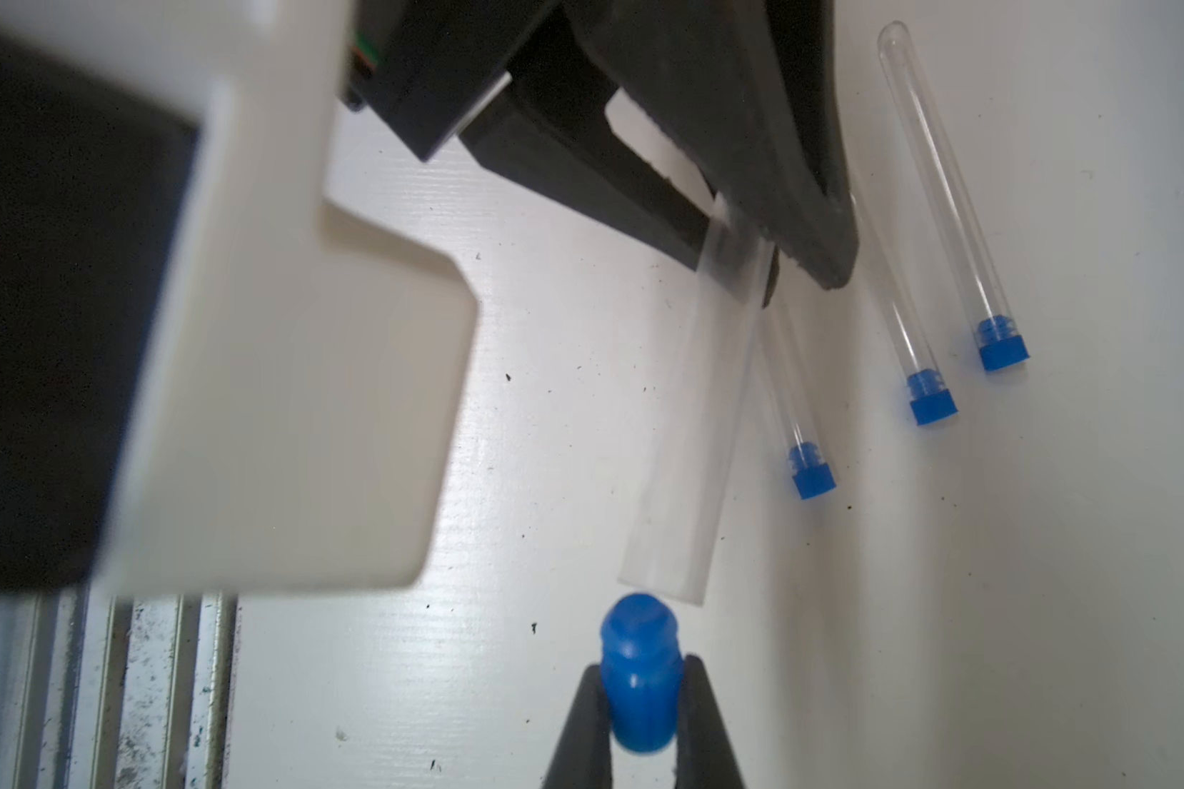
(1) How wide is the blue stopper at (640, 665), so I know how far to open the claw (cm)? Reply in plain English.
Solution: It measures about 1.5 cm.
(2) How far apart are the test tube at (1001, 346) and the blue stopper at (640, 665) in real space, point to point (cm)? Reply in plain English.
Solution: Close to 21.1 cm.
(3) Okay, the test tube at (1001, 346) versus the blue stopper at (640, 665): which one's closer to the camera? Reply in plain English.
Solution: Pretty sure it's the blue stopper.
